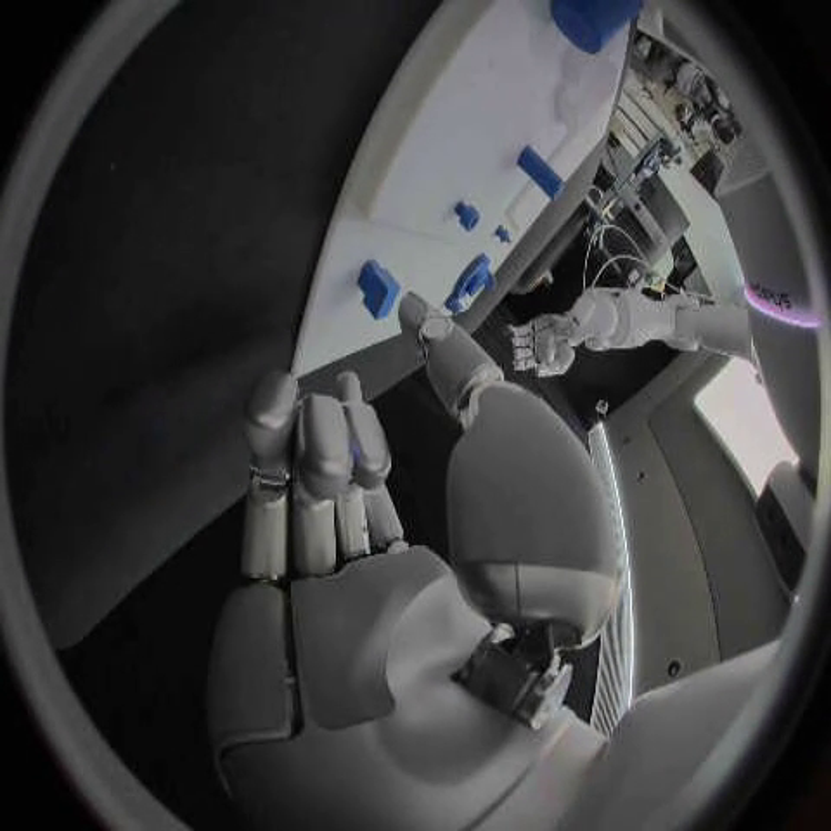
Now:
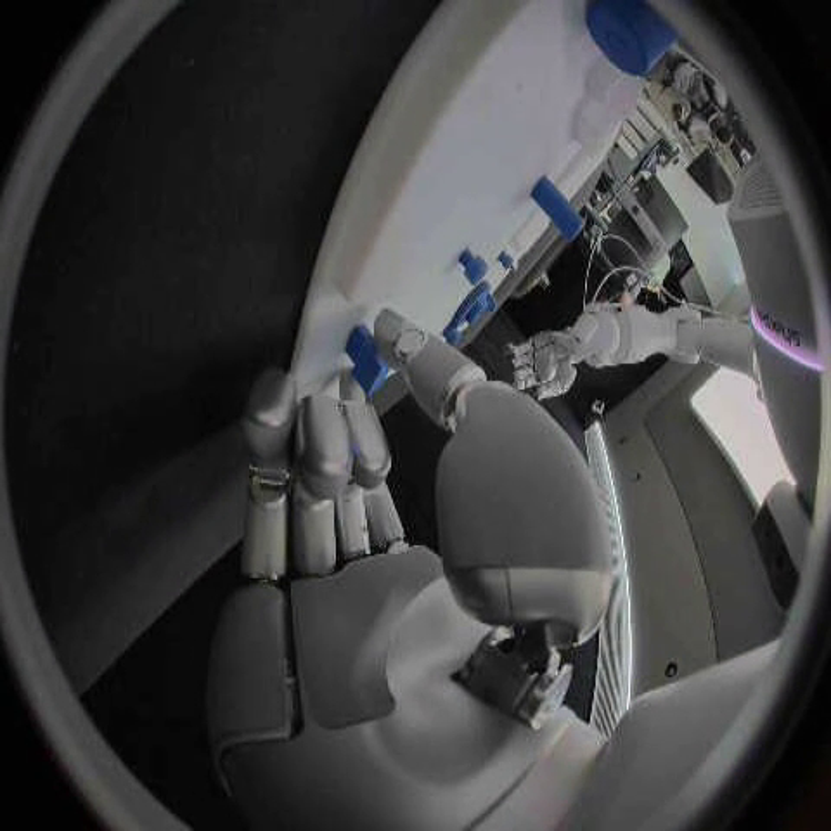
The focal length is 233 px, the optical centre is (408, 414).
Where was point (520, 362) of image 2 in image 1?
[519, 342]
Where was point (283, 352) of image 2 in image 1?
[306, 268]
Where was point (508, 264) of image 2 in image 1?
[506, 239]
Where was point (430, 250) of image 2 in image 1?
[430, 190]
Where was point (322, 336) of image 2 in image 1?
[340, 259]
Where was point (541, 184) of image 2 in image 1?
[526, 152]
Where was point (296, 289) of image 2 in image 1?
[324, 210]
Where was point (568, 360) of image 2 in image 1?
[567, 343]
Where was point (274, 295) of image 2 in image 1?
[307, 209]
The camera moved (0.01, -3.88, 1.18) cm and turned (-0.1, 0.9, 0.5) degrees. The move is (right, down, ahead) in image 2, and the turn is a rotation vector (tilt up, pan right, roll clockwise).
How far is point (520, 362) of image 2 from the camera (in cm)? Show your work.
Match in image 1: (519, 342)
Lens distortion: too large to triangulate
Estimated depth ≈ 44.8 cm
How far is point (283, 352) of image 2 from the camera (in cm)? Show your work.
Match in image 1: (306, 268)
Lens distortion: too large to triangulate
Estimated depth ≈ 9.3 cm
